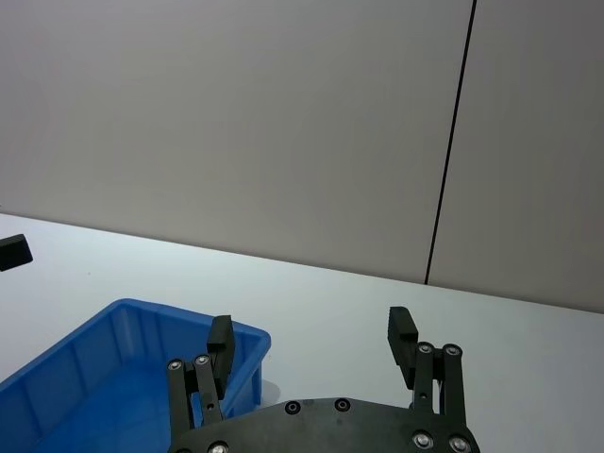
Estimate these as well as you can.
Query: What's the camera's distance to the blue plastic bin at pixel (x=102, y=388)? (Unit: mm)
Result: 367
